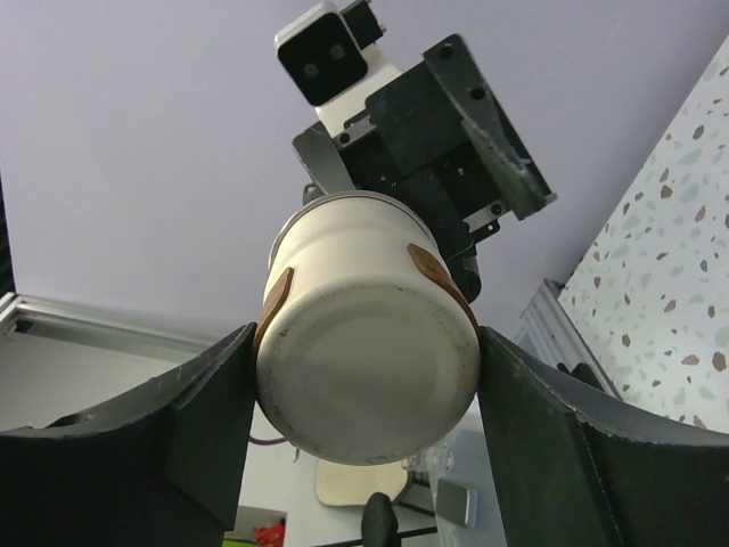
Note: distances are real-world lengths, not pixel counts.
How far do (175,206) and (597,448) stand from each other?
747mm

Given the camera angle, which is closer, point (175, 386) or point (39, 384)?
point (175, 386)

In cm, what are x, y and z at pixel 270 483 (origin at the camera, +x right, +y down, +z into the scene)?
(-57.8, 114.2, 250.3)

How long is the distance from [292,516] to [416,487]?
68.4 cm

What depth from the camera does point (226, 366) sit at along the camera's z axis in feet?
0.36

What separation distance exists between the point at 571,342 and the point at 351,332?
2.266 ft

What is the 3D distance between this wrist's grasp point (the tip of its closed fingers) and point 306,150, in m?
0.13

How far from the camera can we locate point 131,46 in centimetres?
57.8

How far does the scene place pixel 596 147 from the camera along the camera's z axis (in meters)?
0.69

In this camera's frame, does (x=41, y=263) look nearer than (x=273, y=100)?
No

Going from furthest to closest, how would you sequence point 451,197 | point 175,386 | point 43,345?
point 43,345 → point 451,197 → point 175,386

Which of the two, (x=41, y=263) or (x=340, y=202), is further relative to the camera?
(x=41, y=263)

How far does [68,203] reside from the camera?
2.297 feet

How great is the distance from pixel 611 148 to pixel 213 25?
0.60m

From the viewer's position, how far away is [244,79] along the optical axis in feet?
2.00

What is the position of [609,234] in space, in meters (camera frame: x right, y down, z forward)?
(0.372, -0.073, 0.700)

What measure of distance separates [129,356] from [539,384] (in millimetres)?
2941

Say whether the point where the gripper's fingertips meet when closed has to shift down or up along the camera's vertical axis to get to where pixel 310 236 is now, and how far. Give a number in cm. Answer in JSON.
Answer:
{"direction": "up", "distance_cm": 3.3}

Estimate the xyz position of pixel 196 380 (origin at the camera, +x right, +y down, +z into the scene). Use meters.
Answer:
(-0.038, 0.021, 0.095)

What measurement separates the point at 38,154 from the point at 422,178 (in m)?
0.68

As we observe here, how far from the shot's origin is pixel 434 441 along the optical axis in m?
0.14

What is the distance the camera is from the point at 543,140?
2.232ft

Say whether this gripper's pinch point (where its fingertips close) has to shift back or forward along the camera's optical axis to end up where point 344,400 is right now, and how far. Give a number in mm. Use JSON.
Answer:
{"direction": "back", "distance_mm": 21}

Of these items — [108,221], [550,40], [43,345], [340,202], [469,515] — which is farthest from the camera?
[43,345]

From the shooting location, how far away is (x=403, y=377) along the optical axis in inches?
4.99

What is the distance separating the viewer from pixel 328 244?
5.55 inches

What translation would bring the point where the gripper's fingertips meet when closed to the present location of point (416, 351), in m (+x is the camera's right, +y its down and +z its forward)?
(0.013, 0.002, -0.026)
